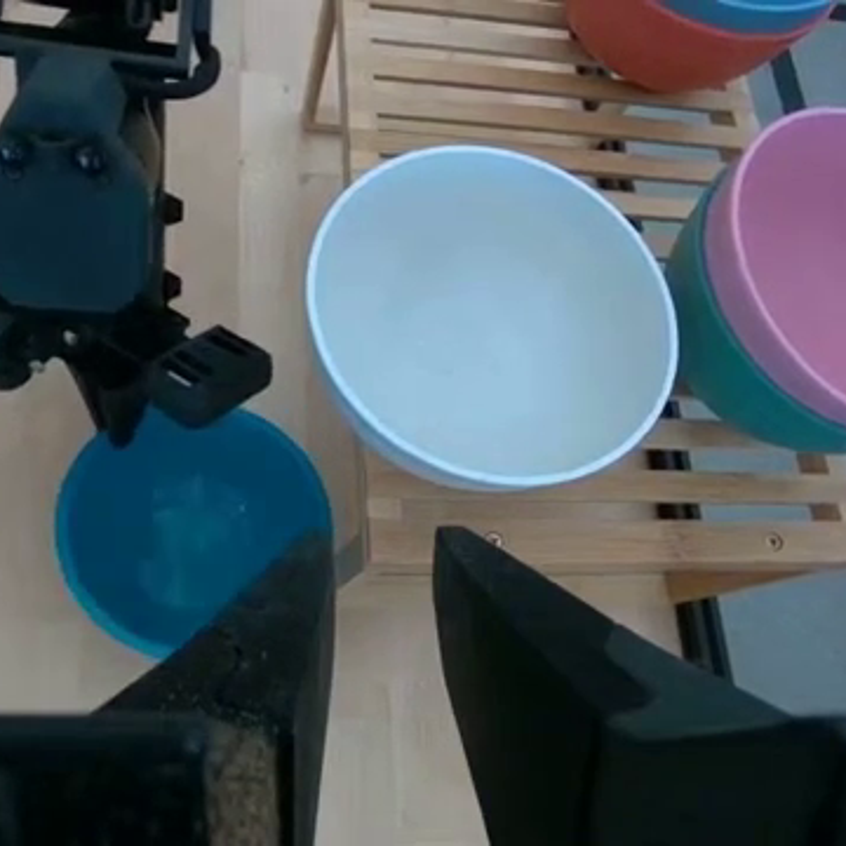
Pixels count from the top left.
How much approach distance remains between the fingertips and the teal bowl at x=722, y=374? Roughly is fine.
That'd be 21 centimeters.

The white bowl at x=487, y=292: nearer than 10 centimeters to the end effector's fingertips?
no

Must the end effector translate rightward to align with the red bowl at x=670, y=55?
yes

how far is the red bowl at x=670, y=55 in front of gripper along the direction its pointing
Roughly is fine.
34 centimeters in the pointing direction.

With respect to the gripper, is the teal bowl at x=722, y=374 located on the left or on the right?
Going by the photo, right.

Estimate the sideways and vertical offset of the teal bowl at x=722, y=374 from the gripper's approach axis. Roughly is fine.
It's 16 centimeters right and 4 centimeters down.

